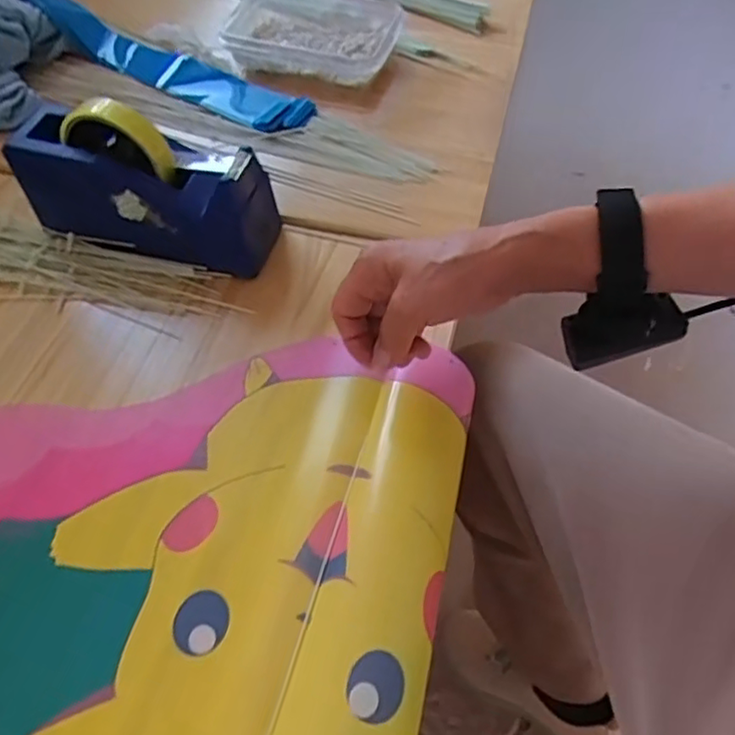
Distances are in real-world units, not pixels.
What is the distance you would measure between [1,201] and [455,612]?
2.296 ft

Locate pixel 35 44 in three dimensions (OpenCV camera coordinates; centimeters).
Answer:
(-35.7, -34.8, 70.8)

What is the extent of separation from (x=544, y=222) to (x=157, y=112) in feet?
1.610

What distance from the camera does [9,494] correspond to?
0.460 metres

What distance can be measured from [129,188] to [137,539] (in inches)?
10.48

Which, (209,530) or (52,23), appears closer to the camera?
(209,530)

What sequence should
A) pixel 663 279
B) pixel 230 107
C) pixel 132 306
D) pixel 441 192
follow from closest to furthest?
pixel 663 279
pixel 132 306
pixel 441 192
pixel 230 107

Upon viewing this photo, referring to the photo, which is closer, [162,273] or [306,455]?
[306,455]

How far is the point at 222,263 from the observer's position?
549 millimetres

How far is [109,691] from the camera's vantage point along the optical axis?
1.291 feet

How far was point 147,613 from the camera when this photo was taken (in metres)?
0.416

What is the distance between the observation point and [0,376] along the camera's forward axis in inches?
20.30

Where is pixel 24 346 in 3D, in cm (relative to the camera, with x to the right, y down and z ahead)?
(-27.3, -1.7, 53.0)

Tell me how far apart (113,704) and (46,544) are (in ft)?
0.374

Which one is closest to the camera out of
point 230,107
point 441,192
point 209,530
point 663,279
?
point 663,279

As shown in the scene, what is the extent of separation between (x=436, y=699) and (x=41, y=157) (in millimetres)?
746

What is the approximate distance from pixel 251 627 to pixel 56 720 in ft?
0.388

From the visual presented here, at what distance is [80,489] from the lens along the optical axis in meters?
0.461

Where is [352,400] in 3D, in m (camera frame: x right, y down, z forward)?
(-0.011, 0.025, 0.486)

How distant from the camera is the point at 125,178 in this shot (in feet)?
1.681

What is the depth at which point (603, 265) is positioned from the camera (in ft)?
1.213

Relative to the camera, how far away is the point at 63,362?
20.66 inches

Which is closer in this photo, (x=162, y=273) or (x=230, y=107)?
(x=162, y=273)
